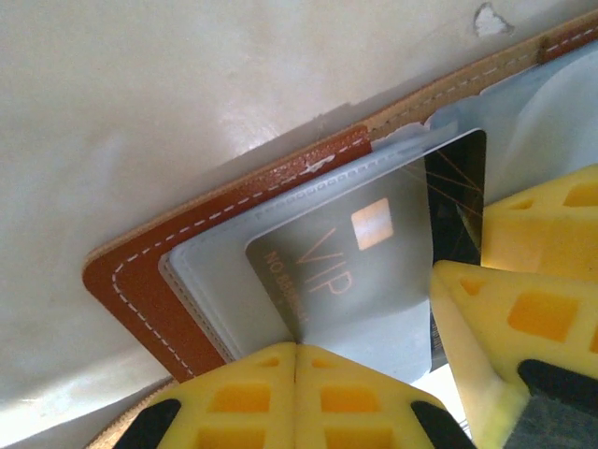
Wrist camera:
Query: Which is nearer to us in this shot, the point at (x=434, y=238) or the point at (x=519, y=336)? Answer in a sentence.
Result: Between the point at (x=434, y=238) and the point at (x=519, y=336), the lens is nearest to the point at (x=519, y=336).
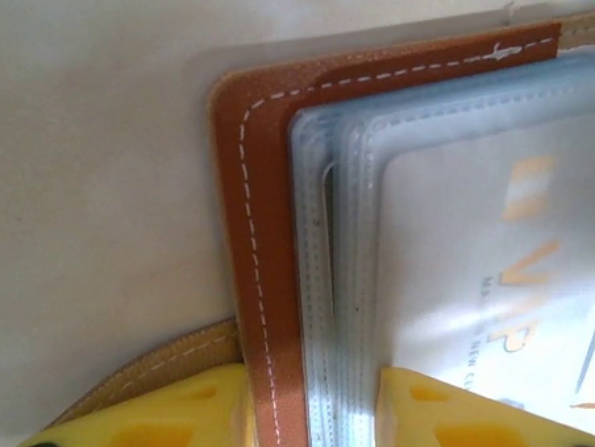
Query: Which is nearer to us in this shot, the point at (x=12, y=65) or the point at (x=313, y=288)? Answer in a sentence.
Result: Between the point at (x=12, y=65) and the point at (x=313, y=288), the lens is nearest to the point at (x=12, y=65).
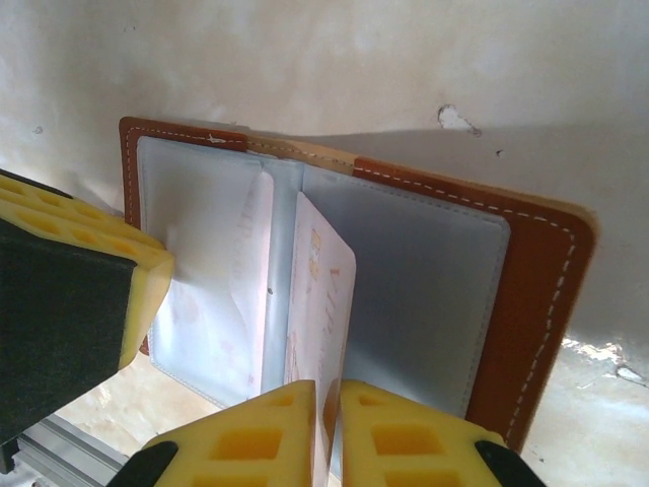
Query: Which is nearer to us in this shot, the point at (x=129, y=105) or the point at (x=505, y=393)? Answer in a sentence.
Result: Between the point at (x=129, y=105) and the point at (x=505, y=393), the lens is nearest to the point at (x=505, y=393).
